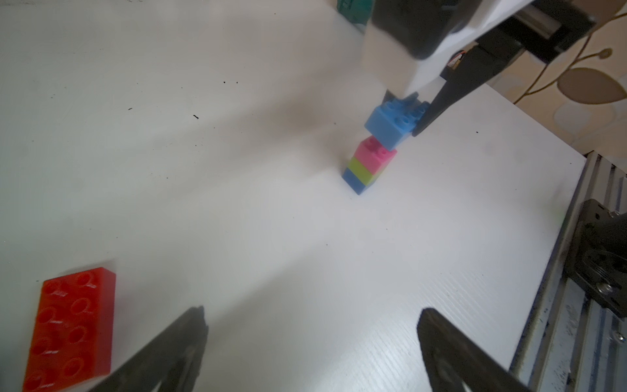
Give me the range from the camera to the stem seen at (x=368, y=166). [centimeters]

24 centimeters.

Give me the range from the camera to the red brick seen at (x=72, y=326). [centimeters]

14 centimeters.

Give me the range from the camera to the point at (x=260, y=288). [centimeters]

19 centimeters.

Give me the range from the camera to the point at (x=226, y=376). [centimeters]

16 centimeters.

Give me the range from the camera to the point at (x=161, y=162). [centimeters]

23 centimeters.

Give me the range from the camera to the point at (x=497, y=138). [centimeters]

41 centimeters.

